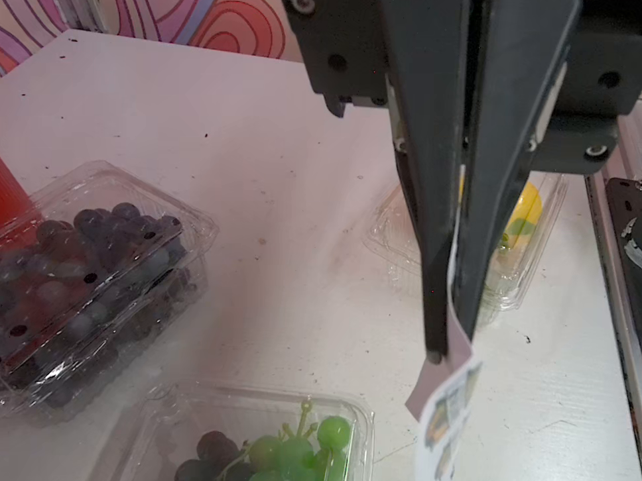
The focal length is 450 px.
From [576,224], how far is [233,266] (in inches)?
13.20

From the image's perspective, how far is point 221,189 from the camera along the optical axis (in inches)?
19.00

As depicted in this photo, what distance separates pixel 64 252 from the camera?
0.345 m

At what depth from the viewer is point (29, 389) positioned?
29.1cm

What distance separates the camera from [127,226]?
354 millimetres

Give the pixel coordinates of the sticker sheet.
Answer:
[447,421]

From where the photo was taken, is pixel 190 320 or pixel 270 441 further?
pixel 190 320

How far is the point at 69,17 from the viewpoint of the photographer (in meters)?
0.764

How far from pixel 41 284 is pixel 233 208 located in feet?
0.568

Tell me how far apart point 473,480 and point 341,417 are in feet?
0.345

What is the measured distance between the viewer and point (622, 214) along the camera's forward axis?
0.410 m

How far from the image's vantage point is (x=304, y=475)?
0.236m

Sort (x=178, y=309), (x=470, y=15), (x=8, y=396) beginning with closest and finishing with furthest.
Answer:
(x=470, y=15) → (x=8, y=396) → (x=178, y=309)

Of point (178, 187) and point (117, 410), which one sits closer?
point (117, 410)

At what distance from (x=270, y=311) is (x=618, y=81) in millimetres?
303

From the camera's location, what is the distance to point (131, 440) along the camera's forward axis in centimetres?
32.0

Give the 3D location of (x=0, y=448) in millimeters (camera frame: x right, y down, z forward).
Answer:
(-200, 127, 328)

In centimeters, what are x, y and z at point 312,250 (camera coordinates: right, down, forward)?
(-0.5, 1.0, 41.8)
